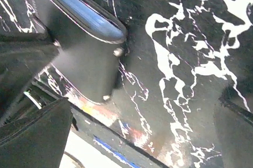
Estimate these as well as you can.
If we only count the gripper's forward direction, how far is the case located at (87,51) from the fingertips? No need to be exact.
5 cm along the approach axis.
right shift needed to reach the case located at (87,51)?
No.
